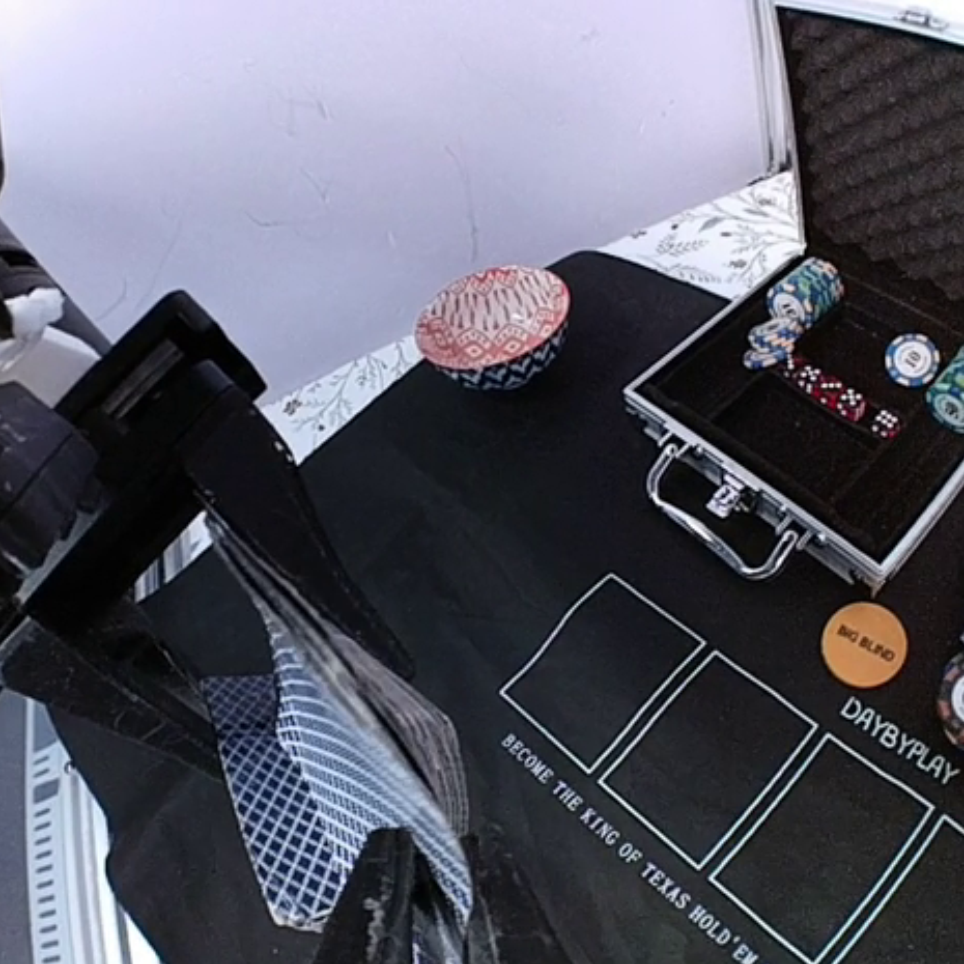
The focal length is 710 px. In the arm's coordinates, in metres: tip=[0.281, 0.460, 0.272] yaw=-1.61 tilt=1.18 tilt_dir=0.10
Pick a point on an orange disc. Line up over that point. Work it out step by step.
Orange disc: at (865, 641)
Where the gripper would land: (612, 944)
Offset right in the image ≈ 0.157 m
Offset up in the image ≈ 0.124 m
Image right, in the arm's axes = (cos(yaw), sin(yaw)) = (cos(-1.61), sin(-1.61)) = (-0.039, -0.999)
Image up, in the arm's axes = (-sin(yaw), cos(yaw)) = (0.999, -0.039)
Move = offset right × image right + offset up × image up = 0.157 × (-0.039, -0.999) + 0.124 × (0.999, -0.039) = (0.118, -0.162) m
Target = tip + move = (0.281, 0.460) + (0.118, -0.162) = (0.399, 0.298) m
Distance to move = √(0.118² + (-0.162)²) = 0.200 m
Lined up to begin with (within 0.02 m)? 0.200 ≥ 0.02, so no
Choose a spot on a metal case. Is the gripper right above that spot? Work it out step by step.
Metal case: at (741, 494)
Where the gripper would land: (612, 944)
Offset right in the image ≈ 0.111 m
Offset up in the image ≈ 0.222 m
Image right, in the arm's axes = (cos(yaw), sin(yaw)) = (cos(-1.61), sin(-1.61)) = (-0.039, -0.999)
Image up, in the arm's axes = (-sin(yaw), cos(yaw)) = (0.999, -0.039)
Move = offset right × image right + offset up × image up = 0.111 × (-0.039, -0.999) + 0.222 × (0.999, -0.039) = (0.217, -0.120) m
Target = tip + move = (0.281, 0.460) + (0.217, -0.120) = (0.498, 0.340) m
Distance to move = √(0.217² + (-0.120)²) = 0.248 m
Lined up (within 0.02 m)? 0.248 ≥ 0.02, so no
